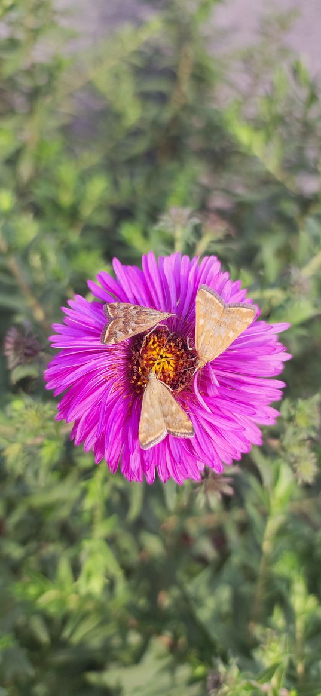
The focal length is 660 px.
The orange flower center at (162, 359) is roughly 0.012 metres across.
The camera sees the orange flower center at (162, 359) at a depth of 0.123 metres.
